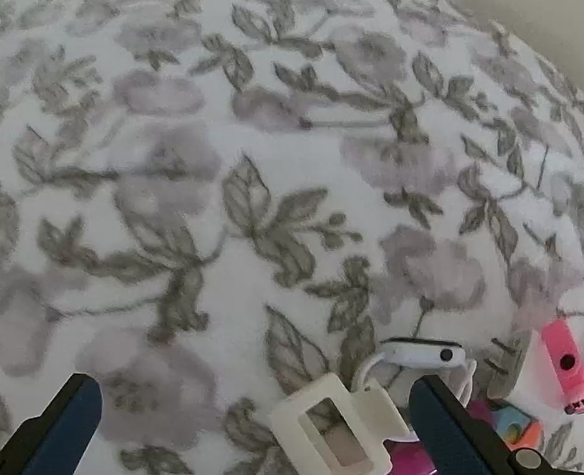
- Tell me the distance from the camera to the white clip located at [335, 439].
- Looks like 0.160 metres.
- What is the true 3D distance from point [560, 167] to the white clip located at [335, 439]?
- Around 0.261 metres.
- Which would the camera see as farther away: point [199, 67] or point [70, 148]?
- Point [199, 67] is further away.
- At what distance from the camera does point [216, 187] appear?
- Estimated at 0.205 metres.
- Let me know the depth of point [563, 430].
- Looks like 0.169 metres.
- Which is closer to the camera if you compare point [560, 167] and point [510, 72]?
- Going with point [560, 167].
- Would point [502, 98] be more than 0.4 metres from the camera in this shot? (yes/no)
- No.
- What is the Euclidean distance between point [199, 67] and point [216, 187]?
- I'd say 0.106 metres.
